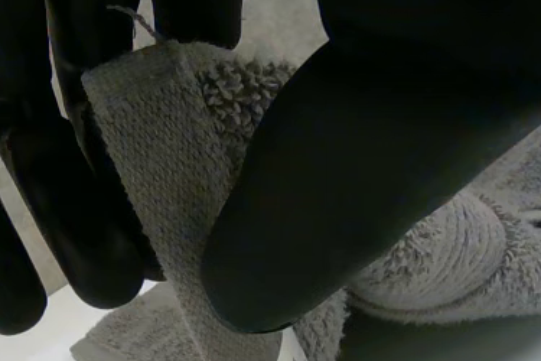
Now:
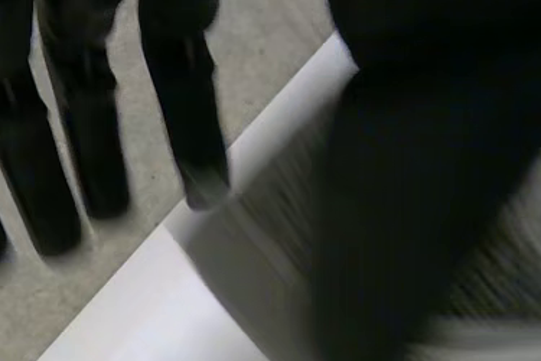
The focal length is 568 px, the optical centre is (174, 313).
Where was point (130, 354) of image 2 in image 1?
[53, 355]
